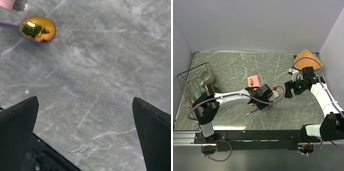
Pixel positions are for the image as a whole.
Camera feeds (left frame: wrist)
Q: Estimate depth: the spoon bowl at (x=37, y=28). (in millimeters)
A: About 254mm from the camera.
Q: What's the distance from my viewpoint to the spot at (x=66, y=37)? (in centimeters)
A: It's roughly 26.1cm from the lens.
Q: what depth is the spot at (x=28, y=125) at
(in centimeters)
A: Approximately 13.1cm.
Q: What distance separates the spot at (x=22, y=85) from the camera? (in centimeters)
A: Close to 31.6cm.
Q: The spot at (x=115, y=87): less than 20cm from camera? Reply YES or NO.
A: NO
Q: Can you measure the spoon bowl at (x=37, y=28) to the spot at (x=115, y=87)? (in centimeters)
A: ~15.2cm
